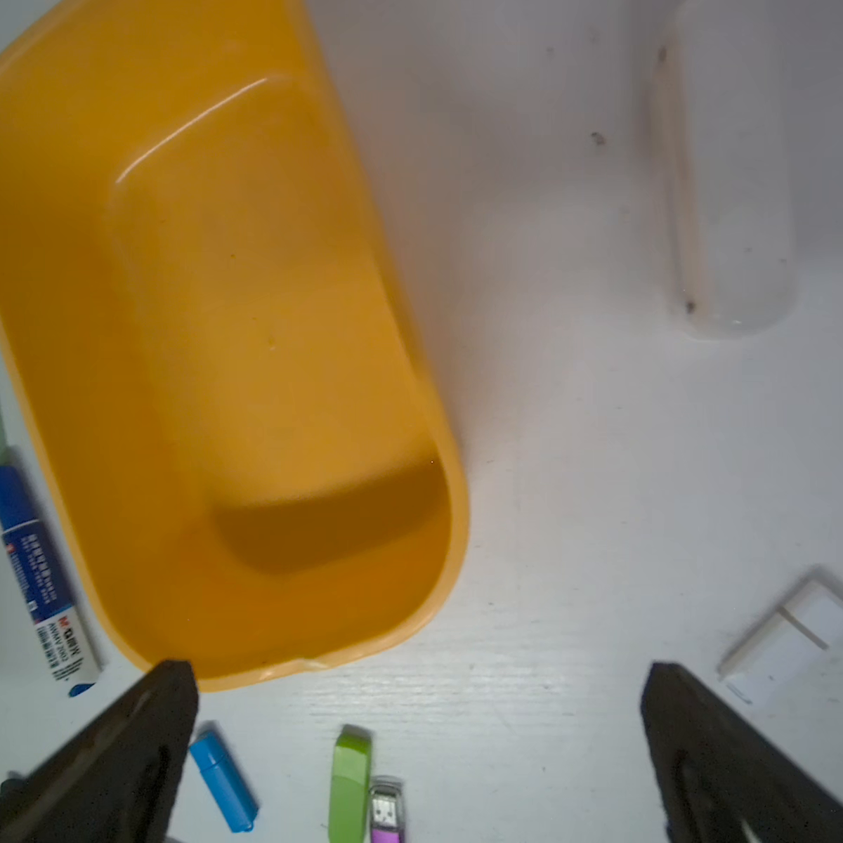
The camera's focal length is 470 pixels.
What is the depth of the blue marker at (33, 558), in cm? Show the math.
True size ≈ 12.9 cm
Edge pixels: (0, 466), (82, 691)
Size in the image = sqrt((82 - 0)^2 + (691 - 466)^2) = 239 px
Distance from the camera = focal length * true size / size in the image = 470 * 12.9 / 239 = 25.4 cm
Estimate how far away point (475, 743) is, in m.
0.225
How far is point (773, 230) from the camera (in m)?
0.149
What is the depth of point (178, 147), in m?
0.227
